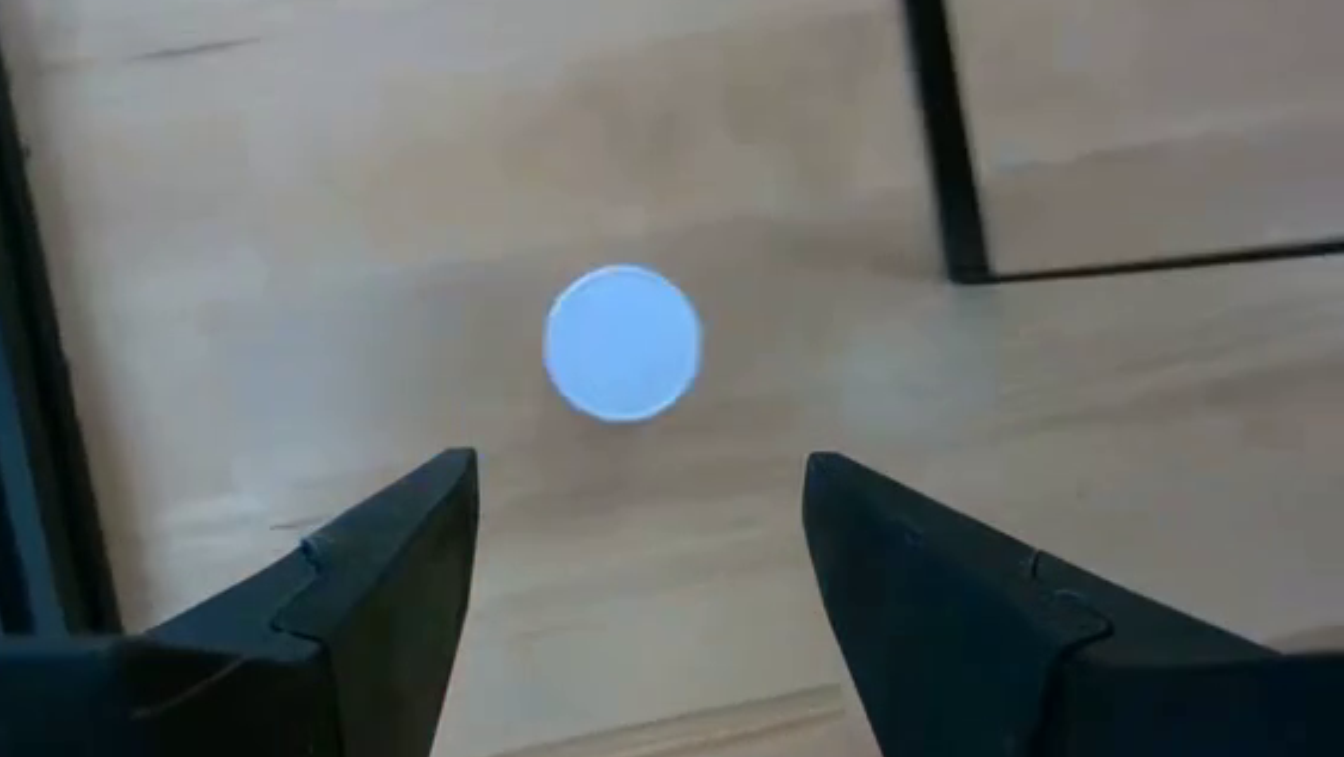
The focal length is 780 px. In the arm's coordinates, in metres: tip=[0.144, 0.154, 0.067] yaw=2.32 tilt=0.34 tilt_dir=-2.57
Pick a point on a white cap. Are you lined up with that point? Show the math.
White cap: at (624, 328)
Where the gripper would land: (605, 426)
Error right in the image ≈ -0.002 m
Error up in the image ≈ 0.023 m
Image right, in the arm's axes = (cos(yaw), sin(yaw)) = (cos(2.32), sin(2.32)) = (-0.681, 0.732)
Image up, in the arm's axes = (-sin(yaw), cos(yaw)) = (-0.732, -0.681)
Move = error right × image right + error up × image up = -0.002 × (-0.681, 0.732) + 0.023 × (-0.732, -0.681) = (-0.015, -0.017) m
New position = tip + move = (0.144, 0.154) + (-0.015, -0.017) = (0.129, 0.137) m
Distance to move = √((-0.015)² + (-0.017)²) = 0.023 m
Lined up (within 0.02 m)? 0.023 ≥ 0.02, so no
